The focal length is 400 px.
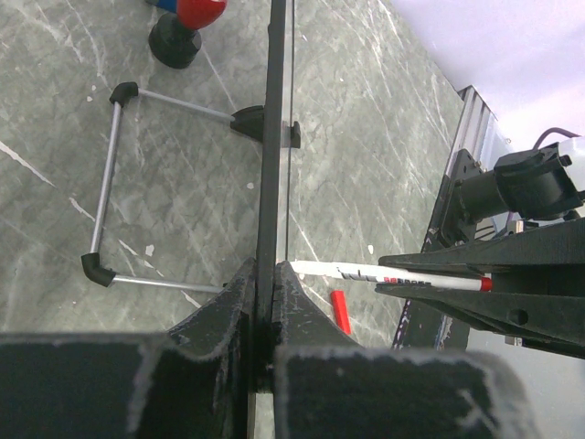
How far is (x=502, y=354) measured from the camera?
546 mm

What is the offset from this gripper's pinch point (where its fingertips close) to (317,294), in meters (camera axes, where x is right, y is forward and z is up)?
(0.032, 0.221, -0.052)

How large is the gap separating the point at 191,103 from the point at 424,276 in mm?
235

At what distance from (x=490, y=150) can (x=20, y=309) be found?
0.736 metres

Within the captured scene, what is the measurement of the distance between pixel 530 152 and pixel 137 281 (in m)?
0.475

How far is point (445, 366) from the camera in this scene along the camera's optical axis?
33 millimetres

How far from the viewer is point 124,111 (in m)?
0.300

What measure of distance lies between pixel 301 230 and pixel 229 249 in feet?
0.268

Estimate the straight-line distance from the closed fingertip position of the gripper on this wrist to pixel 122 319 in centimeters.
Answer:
15.9

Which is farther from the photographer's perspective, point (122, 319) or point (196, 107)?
point (196, 107)

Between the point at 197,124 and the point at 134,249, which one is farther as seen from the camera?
the point at 197,124

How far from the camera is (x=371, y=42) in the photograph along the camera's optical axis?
1.846ft

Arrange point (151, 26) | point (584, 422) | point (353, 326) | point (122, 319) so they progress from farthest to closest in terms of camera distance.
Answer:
point (584, 422) → point (353, 326) → point (151, 26) → point (122, 319)

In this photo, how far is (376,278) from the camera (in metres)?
0.240

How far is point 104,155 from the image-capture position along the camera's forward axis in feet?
0.924

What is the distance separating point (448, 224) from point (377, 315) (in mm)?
199

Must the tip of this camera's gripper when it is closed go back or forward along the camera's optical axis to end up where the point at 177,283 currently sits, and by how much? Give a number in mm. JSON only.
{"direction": "forward", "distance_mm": 137}

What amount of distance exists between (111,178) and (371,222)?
27.9 cm

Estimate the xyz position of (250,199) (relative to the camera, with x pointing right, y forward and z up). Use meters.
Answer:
(-0.037, 0.352, 0.017)

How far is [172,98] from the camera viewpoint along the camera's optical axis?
326 mm

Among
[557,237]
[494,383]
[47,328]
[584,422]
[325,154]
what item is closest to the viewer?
[494,383]

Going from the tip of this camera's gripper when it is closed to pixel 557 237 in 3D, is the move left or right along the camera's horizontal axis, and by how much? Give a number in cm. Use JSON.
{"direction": "right", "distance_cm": 13.7}

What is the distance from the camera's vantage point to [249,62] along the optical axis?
1.306 feet

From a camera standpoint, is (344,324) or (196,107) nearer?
(196,107)

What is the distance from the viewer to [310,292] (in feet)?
1.199

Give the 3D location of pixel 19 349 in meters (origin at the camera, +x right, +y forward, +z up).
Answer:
(-0.024, 0.033, -0.011)

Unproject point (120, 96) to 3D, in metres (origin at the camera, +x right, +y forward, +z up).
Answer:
(-0.131, 0.296, 0.093)
